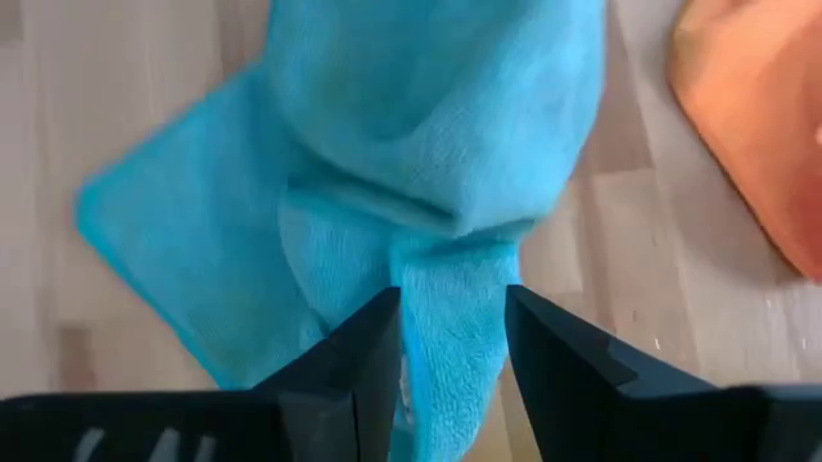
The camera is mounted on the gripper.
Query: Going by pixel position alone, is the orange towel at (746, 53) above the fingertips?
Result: Yes.
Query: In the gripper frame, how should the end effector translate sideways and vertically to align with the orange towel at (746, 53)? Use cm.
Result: Right: 13.6 cm, then up: 6.6 cm.
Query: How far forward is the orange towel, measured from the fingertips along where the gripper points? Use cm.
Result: 10.5 cm.
